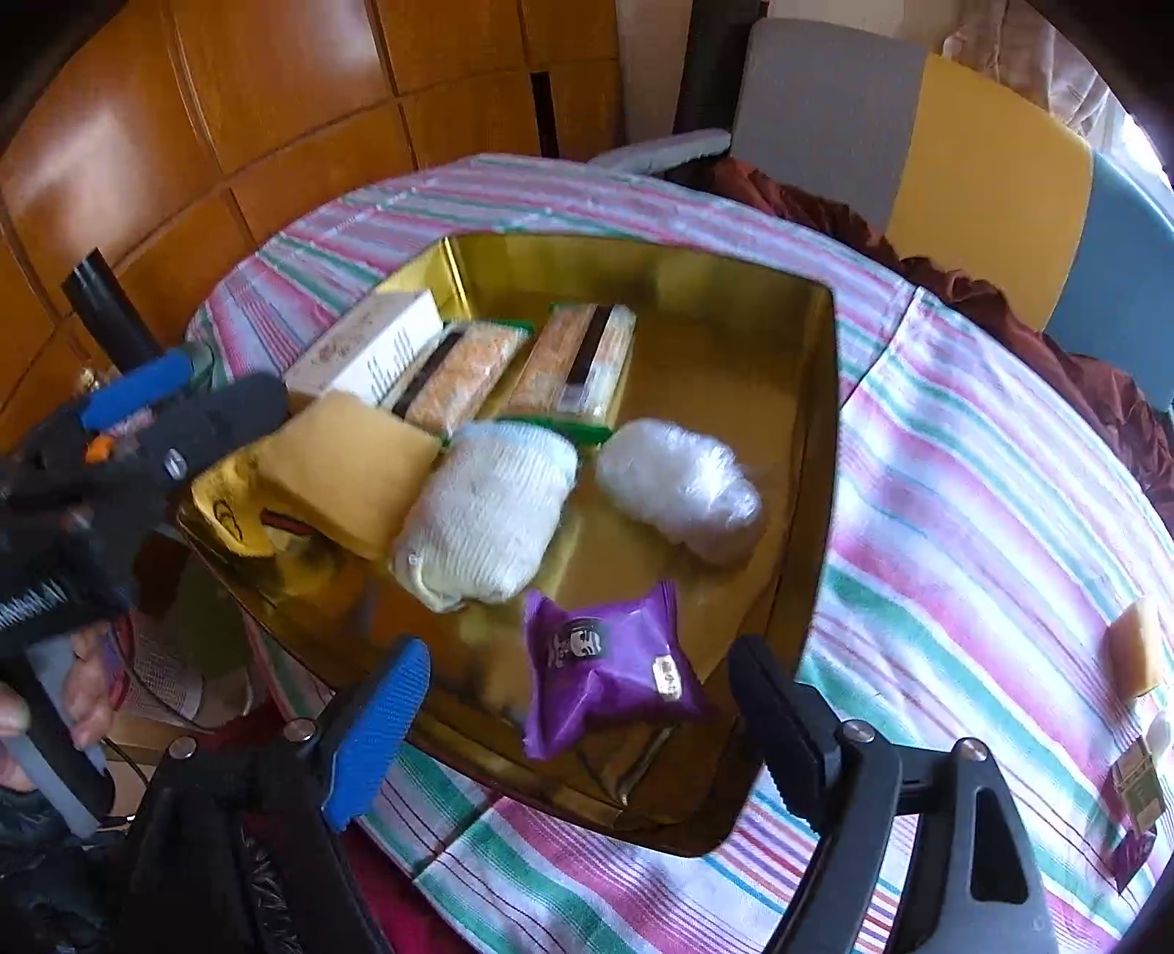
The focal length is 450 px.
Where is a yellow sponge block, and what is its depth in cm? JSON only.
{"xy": [353, 467], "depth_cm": 16.9}
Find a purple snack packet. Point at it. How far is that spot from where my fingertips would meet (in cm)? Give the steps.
Where the fingertips would meet: at (580, 635), depth ≈ 12.9 cm
Purple snack packet: at (613, 672), depth ≈ 12.9 cm
Forward = object depth - fingertip depth = 12.9 - 12.9 = 0.0 cm
Right of the fingertips ≈ 1.0 cm
Down from the fingertips ≈ 1.2 cm
Distance = √(forward² + right² + down²) = √(0.0² + 1.0² + 1.2²) = 1.6 cm
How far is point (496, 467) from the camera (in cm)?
16.4
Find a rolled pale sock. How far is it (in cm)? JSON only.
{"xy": [485, 525], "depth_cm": 15.0}
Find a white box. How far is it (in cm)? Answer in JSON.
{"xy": [367, 353], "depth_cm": 21.0}
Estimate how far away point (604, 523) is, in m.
0.20
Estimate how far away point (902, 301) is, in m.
0.28
